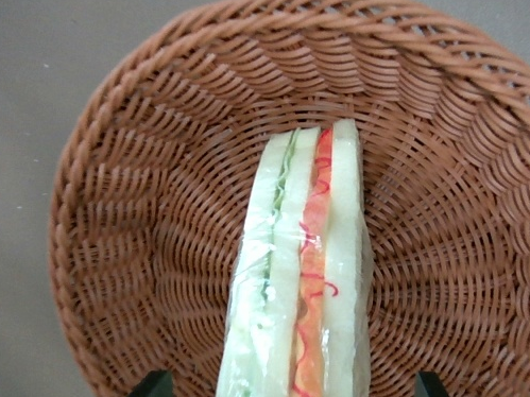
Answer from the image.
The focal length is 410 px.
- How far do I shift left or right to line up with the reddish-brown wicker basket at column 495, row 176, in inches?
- Roughly 3.8 in right for the reddish-brown wicker basket at column 495, row 176.
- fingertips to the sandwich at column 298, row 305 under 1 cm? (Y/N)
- N.
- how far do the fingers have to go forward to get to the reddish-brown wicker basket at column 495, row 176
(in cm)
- Roughly 5.3 cm.
